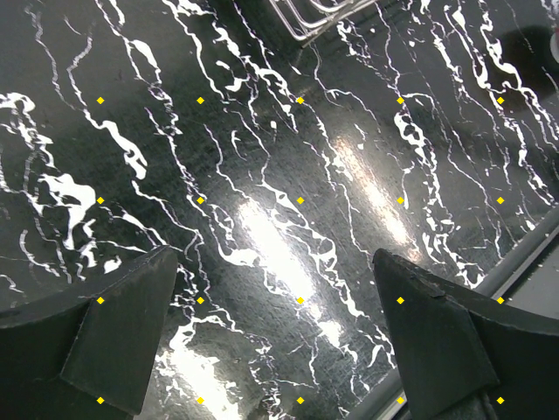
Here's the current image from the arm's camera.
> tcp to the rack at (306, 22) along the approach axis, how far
10.7 in.
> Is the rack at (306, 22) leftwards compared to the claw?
Nope.
